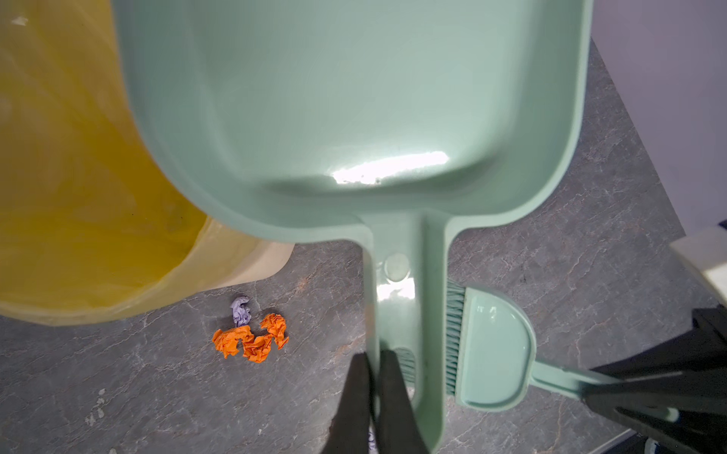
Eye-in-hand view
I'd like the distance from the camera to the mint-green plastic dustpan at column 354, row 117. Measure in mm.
92
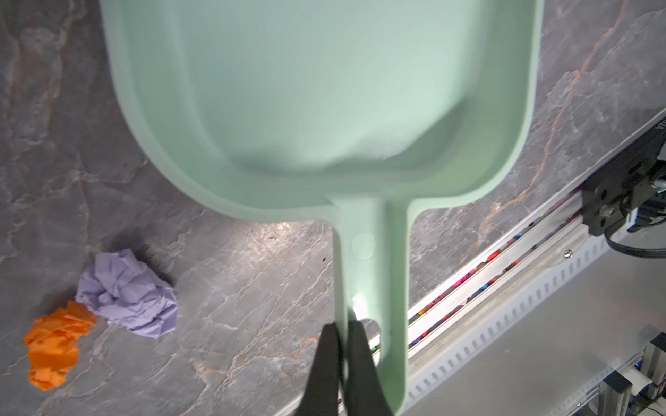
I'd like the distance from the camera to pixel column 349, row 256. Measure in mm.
90
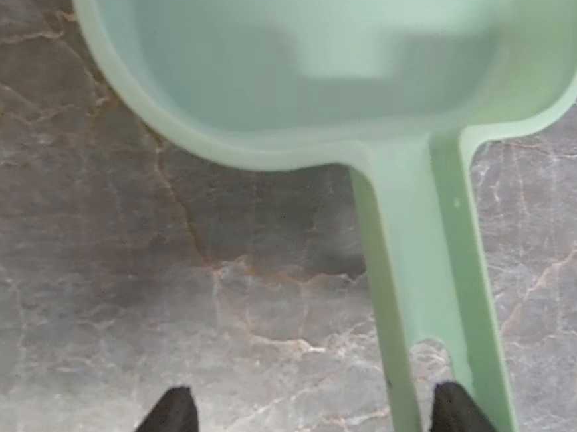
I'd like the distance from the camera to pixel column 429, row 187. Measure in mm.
110
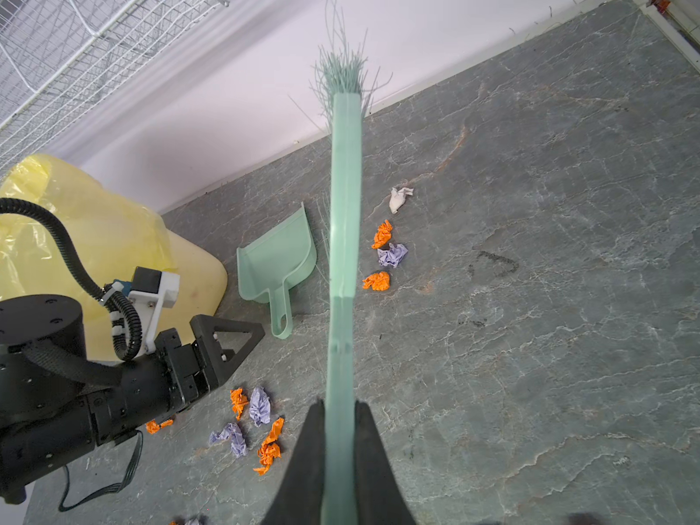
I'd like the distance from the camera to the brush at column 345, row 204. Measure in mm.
98
